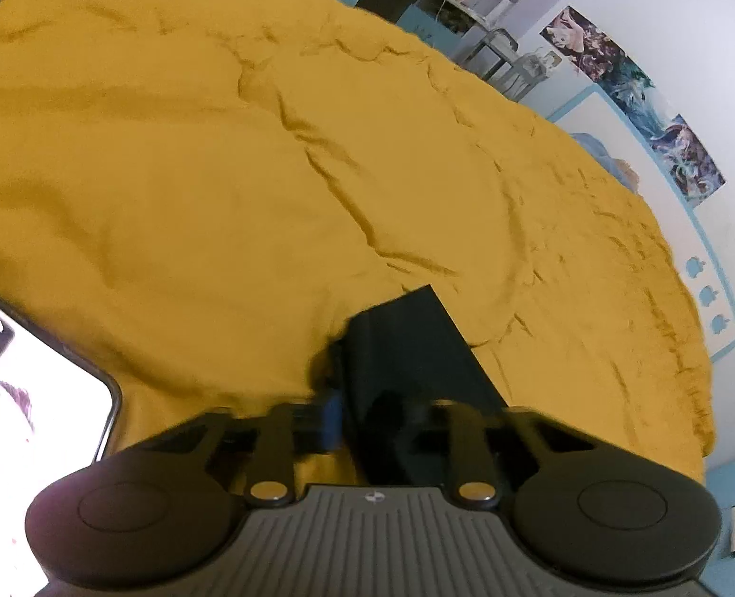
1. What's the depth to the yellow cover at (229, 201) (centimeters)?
18.1 cm.
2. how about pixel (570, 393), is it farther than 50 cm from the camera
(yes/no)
No.
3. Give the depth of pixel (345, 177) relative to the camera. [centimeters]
26.7 cm.
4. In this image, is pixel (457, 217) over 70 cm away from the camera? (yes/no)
No.
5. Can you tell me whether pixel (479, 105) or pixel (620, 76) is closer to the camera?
Pixel (479, 105).
